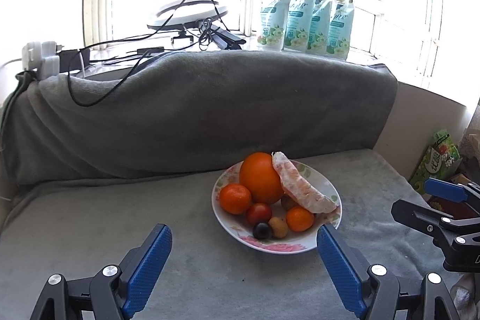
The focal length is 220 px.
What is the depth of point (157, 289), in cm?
20.1
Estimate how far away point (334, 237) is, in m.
0.09
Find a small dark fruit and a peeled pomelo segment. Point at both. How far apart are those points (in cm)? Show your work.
Small dark fruit: pixel (263, 230), depth ≈ 24.3 cm
Peeled pomelo segment: pixel (296, 186), depth ≈ 25.4 cm
Gap across the image ≈ 6.5 cm
Depth gap = 25.4 - 24.3 = 1.1 cm
Distance = √(gap across the image² + depth gap²) = √(6.5² + 1.1²) = 6.6 cm
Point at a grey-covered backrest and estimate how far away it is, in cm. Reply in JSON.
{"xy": [193, 111], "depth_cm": 28.5}
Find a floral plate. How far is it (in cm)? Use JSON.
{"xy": [298, 242], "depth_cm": 24.1}
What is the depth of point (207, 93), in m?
0.28
